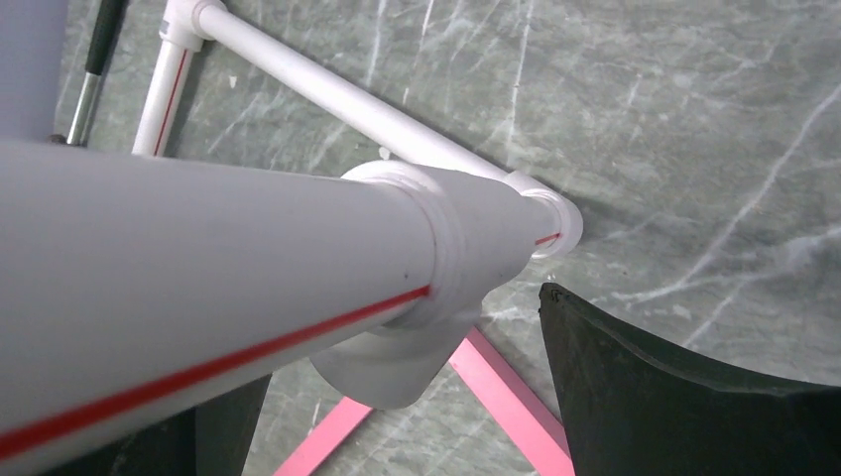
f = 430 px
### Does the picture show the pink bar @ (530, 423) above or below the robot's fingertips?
below

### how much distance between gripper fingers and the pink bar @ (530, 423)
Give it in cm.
13.5

